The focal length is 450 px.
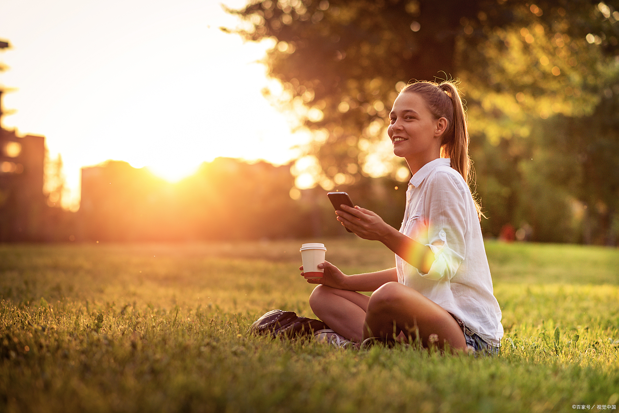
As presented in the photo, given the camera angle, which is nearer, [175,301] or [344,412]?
[344,412]

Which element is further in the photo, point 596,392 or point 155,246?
point 155,246

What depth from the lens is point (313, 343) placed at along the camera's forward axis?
301 cm

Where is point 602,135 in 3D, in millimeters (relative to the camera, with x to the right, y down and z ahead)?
(18385, -4442, 28047)

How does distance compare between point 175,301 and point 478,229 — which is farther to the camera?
point 175,301

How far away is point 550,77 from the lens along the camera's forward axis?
13.6 m

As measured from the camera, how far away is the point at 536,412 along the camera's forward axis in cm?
189

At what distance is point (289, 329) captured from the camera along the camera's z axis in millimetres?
3258

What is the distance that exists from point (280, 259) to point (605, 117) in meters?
24.0

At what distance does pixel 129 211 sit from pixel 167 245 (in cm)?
603

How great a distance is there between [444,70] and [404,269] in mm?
10193

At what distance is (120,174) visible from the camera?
26.8 metres

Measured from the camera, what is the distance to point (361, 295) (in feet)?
11.4

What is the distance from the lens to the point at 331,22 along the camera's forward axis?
36.4 feet

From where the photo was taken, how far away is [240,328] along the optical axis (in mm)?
3547

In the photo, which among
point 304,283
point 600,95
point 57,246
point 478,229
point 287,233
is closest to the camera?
point 478,229

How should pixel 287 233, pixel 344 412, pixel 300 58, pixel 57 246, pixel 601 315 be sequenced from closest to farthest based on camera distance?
pixel 344 412 → pixel 601 315 → pixel 300 58 → pixel 57 246 → pixel 287 233

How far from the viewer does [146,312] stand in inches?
172

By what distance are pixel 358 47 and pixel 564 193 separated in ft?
93.8

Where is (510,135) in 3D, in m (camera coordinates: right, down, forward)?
(9.22, -3.28, 20.53)

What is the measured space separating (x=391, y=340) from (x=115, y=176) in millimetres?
24655

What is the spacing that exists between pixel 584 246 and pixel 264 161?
2386 cm

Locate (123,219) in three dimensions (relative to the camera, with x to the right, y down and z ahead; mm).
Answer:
(-11821, 808, 28422)
